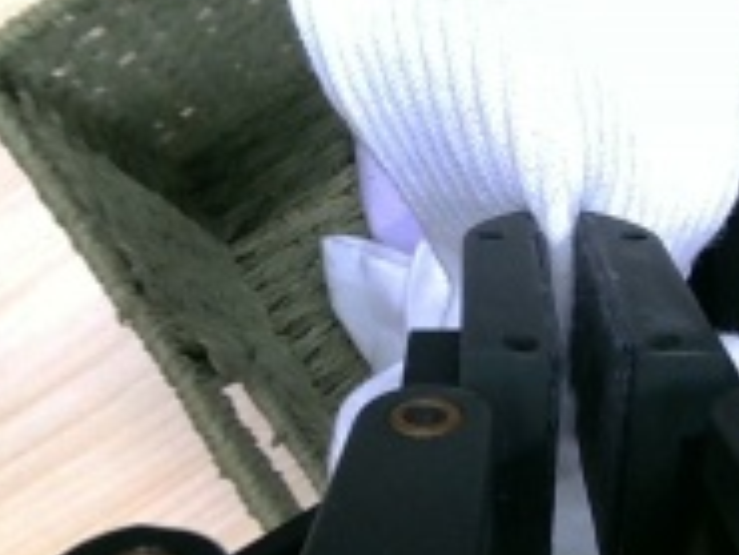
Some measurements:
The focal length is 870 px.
need distance the surface at (277, 57) to the surface at (601, 137)
a: 18.1 centimetres
b: 32.5 centimetres
c: 10.1 centimetres
a

Please report the distance between the lens and the surface at (293, 289).
a: 31.3 centimetres
b: 57.3 centimetres
a

How far back from the lens is the surface at (277, 57)?
a: 49.2 centimetres
b: 29.4 centimetres
c: 82.6 centimetres
b

